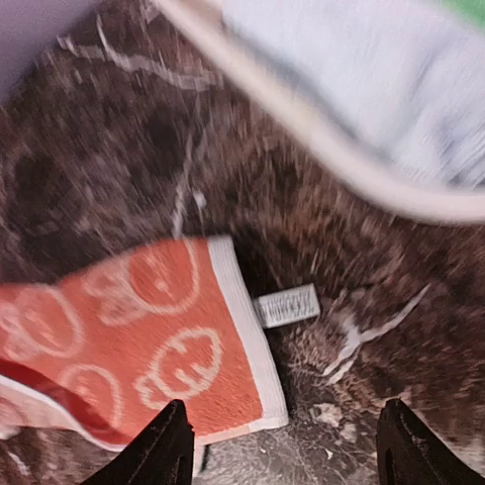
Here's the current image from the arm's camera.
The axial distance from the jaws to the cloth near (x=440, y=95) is 5cm.
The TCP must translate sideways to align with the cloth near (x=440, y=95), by 5cm right.
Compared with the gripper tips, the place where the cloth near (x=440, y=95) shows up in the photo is higher.
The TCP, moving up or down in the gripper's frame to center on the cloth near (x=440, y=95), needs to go 9cm up.
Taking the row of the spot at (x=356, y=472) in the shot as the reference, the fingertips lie above it.
